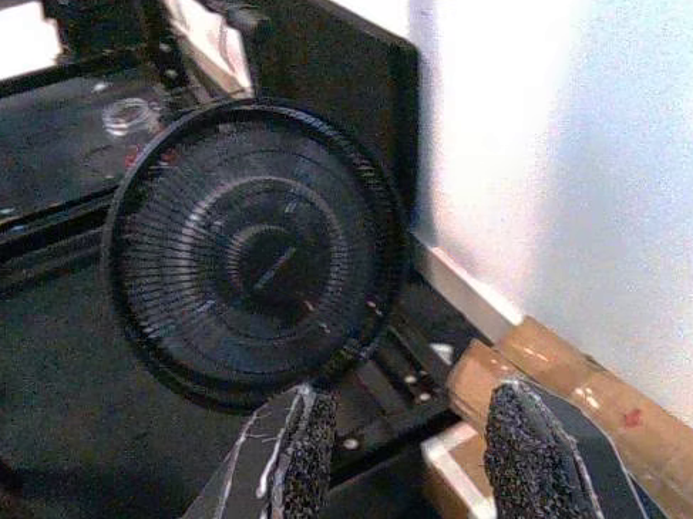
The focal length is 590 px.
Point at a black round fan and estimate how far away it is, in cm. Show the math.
Pixel: (254, 236)
Edges: (113, 296), (398, 201)
Size in pixels = sqrt((398 - 113)**2 + (296 - 201)**2) = 300 px
True size ~ 32.2 cm
Distance from the camera = focal length * true size / size in pixels = 590 * 32.2 / 300 = 63.3 cm
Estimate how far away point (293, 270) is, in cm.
63.6
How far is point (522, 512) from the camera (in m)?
0.089
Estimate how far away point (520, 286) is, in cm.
95.5
